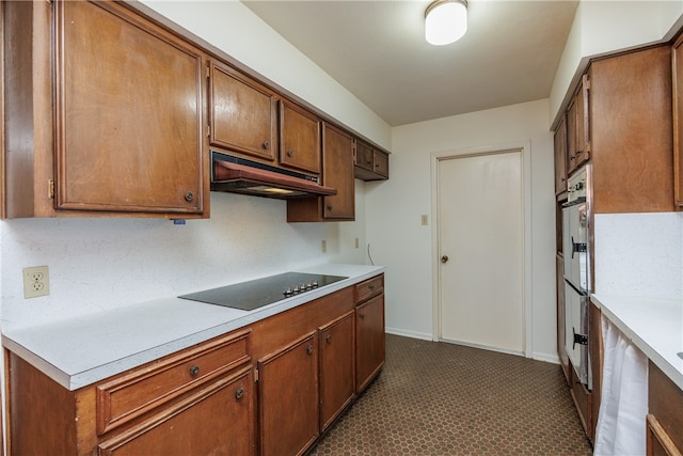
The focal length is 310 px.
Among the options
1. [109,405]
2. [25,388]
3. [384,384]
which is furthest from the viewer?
[384,384]

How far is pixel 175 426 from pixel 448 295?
9.21 ft

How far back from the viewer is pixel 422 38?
72.2 inches

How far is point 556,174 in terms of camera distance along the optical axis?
8.64 feet

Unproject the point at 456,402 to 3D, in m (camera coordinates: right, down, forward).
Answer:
(0.81, 1.23, 2.16)

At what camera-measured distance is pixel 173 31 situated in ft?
4.27

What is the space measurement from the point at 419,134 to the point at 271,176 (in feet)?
7.40

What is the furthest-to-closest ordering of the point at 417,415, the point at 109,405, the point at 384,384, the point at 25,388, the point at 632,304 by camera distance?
the point at 384,384
the point at 417,415
the point at 632,304
the point at 25,388
the point at 109,405

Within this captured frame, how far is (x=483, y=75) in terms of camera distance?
2.30m

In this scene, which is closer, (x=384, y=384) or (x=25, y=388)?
(x=25, y=388)

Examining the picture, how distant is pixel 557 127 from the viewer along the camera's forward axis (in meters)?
2.57

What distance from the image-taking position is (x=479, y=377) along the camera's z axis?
2.51 metres

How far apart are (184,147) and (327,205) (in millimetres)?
1148

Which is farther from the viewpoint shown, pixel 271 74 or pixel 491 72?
pixel 491 72

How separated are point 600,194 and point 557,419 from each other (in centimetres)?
143

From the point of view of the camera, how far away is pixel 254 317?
52.2 inches

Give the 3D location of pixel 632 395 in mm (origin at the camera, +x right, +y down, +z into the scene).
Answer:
(1164, 670, 1229)

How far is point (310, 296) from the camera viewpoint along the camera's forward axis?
5.45 feet

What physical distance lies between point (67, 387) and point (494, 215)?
10.5 ft

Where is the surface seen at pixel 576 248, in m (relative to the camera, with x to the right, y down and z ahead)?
(1.33, 0.11, 1.74)

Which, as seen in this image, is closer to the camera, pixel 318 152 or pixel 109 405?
pixel 109 405

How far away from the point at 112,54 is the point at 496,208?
10.0 feet

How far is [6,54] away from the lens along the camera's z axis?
3.48 ft
